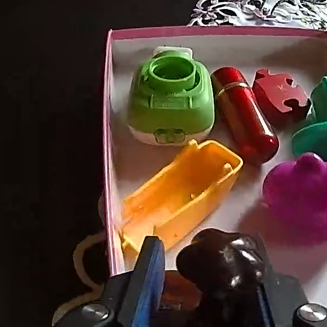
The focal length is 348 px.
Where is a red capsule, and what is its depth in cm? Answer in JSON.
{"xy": [244, 122], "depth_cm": 19.4}
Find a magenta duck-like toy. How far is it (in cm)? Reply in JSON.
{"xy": [306, 201], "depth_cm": 15.5}
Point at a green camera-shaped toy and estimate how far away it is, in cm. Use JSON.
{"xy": [171, 102], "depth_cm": 17.9}
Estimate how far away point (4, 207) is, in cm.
16.5
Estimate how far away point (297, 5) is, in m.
0.361
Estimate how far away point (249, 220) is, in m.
0.175
